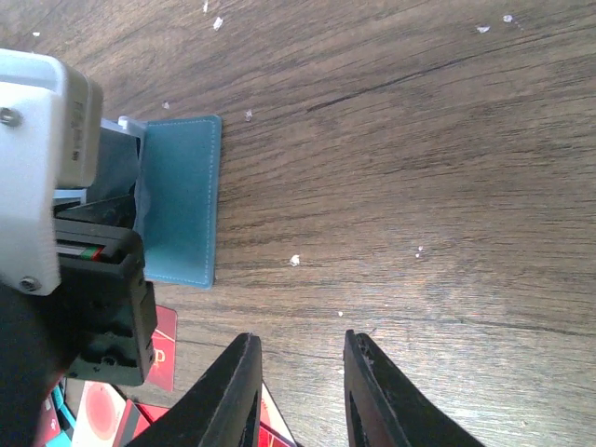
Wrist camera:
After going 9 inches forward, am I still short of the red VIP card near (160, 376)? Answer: No
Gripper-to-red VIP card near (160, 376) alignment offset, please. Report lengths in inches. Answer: 3.7 to the left, then 4.9 down
